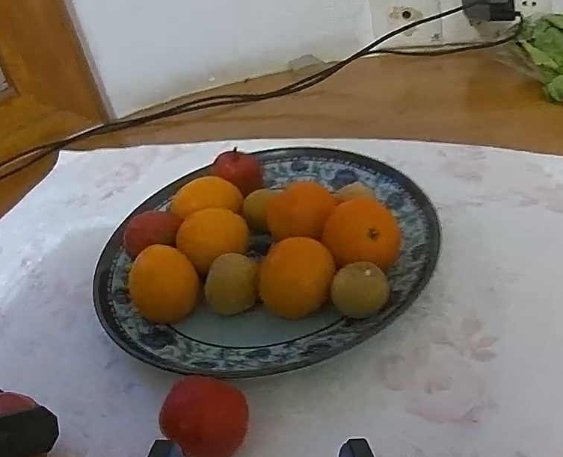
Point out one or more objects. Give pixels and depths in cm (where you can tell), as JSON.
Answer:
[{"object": "loose apple", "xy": [205, 419], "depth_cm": 14.1}, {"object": "held apple", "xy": [5, 405]}, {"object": "plate", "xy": [188, 355], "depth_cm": 18.4}]

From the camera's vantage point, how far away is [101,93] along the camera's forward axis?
1.657ft

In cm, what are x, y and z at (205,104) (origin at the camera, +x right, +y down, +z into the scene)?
(-7.7, -13.3, 47.2)

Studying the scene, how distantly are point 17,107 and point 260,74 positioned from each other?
0.291 metres

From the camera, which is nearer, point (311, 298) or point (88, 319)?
point (311, 298)

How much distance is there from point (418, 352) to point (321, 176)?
0.448ft

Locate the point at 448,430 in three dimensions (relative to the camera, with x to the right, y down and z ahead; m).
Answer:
(0.062, 0.070, 0.147)

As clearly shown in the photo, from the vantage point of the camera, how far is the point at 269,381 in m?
0.179

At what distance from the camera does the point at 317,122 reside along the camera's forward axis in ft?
1.306

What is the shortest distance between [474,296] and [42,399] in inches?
8.27

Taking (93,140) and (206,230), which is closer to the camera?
(206,230)

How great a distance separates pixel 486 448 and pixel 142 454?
5.18 inches

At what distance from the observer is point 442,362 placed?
6.74 inches

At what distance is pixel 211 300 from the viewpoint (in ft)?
0.655

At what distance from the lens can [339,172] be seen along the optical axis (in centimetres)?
27.8

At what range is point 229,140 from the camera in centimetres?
39.5

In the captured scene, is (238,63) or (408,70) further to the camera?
(238,63)

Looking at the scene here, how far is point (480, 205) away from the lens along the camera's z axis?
25.2cm
